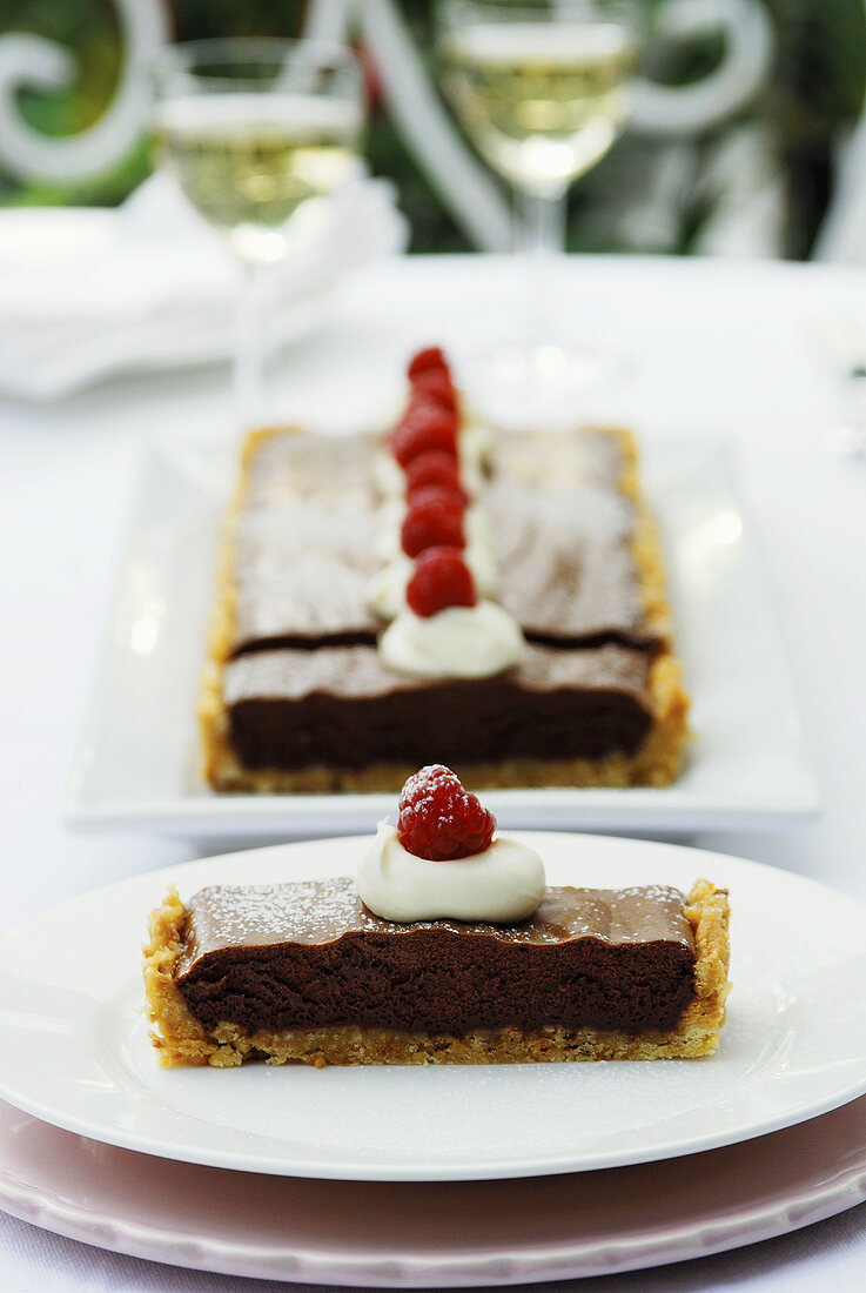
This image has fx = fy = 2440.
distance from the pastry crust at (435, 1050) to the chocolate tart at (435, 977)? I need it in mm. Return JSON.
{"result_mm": 16}
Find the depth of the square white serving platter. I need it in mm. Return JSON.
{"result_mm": 709}
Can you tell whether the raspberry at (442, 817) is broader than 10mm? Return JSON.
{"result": true}
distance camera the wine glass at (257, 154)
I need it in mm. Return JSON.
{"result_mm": 858}
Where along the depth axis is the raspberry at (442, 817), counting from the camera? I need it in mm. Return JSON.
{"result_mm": 515}
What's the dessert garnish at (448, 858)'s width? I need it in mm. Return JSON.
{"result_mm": 37}
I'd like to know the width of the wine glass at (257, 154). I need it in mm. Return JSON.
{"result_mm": 70}
